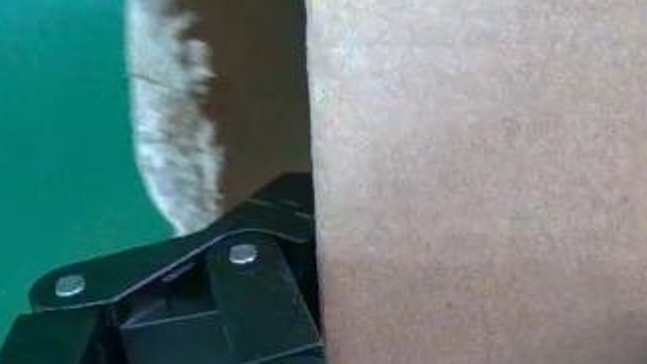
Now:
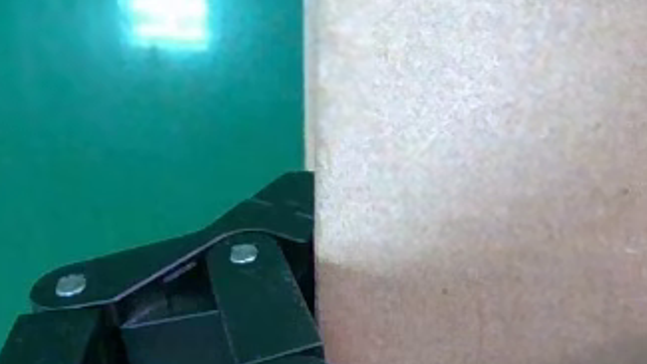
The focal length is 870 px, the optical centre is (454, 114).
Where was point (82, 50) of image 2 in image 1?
out of view
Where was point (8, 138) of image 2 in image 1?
out of view
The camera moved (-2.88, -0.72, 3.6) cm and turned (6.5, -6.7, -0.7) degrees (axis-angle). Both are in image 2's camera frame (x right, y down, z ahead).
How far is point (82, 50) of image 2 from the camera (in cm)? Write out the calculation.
Same point in image 1: out of view, so can't triangulate
Depth ≈ 44.5 cm
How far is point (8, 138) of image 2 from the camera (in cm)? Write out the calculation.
Same point in image 1: out of view, so can't triangulate
Depth ≈ 46.4 cm
